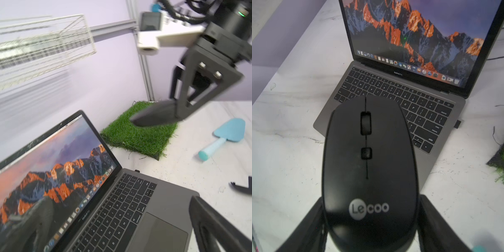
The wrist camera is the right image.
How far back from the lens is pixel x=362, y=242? About 0.070m.
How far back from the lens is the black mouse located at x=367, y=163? About 0.080m.
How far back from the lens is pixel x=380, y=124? About 0.092m.
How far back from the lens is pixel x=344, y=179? About 0.077m.
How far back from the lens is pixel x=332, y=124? About 0.090m.
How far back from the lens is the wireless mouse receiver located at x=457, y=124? About 0.268m.
